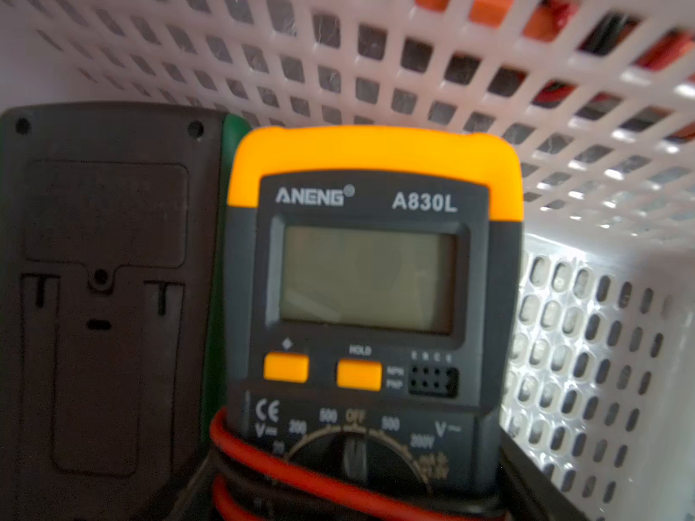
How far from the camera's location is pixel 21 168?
96 millimetres

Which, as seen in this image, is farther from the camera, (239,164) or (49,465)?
(49,465)

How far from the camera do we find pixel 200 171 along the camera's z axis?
9.3 cm

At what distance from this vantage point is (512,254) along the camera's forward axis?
0.218 ft

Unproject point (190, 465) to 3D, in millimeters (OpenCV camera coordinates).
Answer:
(-41, 51, 79)

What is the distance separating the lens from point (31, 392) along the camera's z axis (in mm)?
97

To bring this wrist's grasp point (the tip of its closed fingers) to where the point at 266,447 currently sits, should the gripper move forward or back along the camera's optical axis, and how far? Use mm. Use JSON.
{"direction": "back", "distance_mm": 25}

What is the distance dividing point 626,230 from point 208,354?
15.8cm

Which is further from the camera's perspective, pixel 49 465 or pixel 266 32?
pixel 49 465

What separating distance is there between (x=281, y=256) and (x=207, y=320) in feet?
0.131

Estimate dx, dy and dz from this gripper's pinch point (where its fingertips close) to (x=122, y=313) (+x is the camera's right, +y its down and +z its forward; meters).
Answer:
(-0.075, -0.034, 0.001)

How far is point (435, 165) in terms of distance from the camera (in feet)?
0.222

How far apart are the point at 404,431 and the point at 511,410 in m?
0.089

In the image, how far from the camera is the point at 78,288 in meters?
0.096

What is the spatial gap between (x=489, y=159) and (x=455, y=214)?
0.56 inches

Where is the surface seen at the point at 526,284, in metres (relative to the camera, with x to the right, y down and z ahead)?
(0.078, 0.010, 0.125)

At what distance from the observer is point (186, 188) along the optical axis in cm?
9.4

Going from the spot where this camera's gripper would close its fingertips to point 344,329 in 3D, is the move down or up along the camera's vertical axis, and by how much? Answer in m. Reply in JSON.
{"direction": "up", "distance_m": 0.034}

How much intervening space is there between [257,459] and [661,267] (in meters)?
0.168

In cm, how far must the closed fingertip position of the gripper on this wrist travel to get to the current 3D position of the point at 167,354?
6.4

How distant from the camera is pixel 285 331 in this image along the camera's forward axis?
7.1cm

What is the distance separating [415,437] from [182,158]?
100 millimetres

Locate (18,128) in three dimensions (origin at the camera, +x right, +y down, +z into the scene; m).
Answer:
(-0.105, -0.040, 0.097)

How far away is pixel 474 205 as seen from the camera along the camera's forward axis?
67mm

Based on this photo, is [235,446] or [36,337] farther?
[36,337]
